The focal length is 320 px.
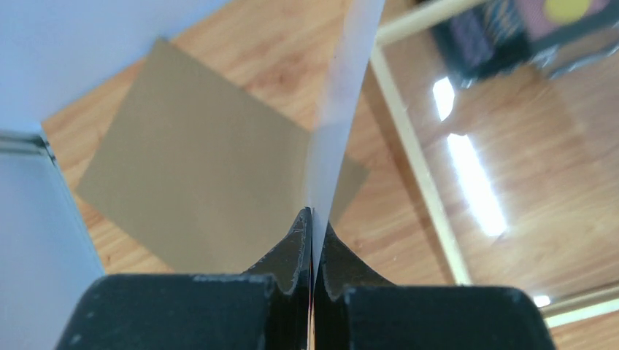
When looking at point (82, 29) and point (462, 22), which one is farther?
point (82, 29)

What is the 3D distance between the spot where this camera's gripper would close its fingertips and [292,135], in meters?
0.340

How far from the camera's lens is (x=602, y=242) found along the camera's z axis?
1.336ft

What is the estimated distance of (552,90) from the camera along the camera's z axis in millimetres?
415

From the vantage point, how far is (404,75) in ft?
1.470

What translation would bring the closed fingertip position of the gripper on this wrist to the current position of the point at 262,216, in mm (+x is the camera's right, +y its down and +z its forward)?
(-80, 41, 339)

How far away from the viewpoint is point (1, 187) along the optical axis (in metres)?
0.499

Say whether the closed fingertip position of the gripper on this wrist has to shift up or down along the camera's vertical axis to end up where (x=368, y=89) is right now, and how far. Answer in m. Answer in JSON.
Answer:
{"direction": "up", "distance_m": 0.146}

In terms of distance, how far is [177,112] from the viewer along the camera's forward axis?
0.512m

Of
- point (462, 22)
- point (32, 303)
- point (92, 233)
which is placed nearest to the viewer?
point (462, 22)

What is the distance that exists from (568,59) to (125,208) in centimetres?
69.3

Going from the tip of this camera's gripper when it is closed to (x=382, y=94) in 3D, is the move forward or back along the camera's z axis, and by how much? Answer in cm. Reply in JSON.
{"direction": "forward", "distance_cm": 30.4}

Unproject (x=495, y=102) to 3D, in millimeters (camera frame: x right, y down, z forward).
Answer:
(246, -104, 428)

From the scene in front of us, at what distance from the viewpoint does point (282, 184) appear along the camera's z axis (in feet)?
1.582

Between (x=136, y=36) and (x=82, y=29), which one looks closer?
(x=82, y=29)

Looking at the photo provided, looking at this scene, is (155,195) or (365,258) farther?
(155,195)

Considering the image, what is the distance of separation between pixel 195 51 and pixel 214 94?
0.260ft

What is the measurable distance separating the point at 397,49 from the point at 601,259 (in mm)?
390

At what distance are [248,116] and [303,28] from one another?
0.511 ft

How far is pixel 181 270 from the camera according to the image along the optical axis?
1.690 feet

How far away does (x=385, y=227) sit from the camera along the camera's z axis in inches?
17.98

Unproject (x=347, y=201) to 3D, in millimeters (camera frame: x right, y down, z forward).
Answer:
(48, 34, 464)

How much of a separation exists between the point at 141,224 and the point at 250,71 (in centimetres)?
31.1

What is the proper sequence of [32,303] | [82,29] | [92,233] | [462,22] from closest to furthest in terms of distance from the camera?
[462,22], [82,29], [32,303], [92,233]

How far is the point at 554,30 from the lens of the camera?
38.9 cm

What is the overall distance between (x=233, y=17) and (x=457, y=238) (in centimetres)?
47.4

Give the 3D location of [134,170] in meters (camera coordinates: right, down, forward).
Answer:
(-0.303, -0.012, 0.527)
